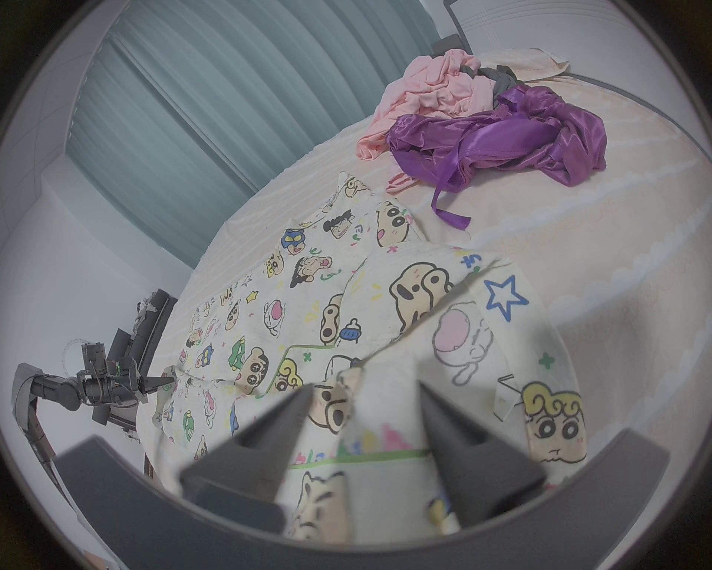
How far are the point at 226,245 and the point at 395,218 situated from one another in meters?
0.781

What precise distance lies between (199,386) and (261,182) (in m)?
1.550

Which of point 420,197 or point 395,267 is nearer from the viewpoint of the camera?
point 395,267

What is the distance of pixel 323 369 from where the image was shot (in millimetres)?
132

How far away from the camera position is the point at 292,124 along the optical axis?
3.333 ft

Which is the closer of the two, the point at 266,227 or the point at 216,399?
the point at 216,399

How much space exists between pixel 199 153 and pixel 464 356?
1913 millimetres

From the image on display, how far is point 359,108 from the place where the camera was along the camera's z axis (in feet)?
3.147

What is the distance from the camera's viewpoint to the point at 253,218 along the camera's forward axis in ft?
2.114

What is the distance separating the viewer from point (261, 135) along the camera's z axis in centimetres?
104.5

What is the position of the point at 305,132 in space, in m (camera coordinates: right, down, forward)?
(-0.340, -1.030, 1.065)

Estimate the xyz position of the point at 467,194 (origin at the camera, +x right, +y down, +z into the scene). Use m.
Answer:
(0.110, -0.089, 0.163)

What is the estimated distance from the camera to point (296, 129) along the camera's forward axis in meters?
1.042

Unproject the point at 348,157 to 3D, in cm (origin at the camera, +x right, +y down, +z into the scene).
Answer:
(-1.9, -32.5, 43.4)

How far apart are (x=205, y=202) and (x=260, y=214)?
1385 mm

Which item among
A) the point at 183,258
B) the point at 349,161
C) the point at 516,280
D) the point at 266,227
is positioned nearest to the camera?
the point at 516,280

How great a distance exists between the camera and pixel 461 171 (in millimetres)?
152

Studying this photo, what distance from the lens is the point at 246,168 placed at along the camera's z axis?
1.215m

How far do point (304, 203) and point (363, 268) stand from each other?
0.314 metres

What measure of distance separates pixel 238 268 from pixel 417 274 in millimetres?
425

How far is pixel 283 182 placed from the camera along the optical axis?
724mm

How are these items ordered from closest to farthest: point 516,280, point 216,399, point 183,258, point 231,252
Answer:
point 516,280
point 216,399
point 231,252
point 183,258
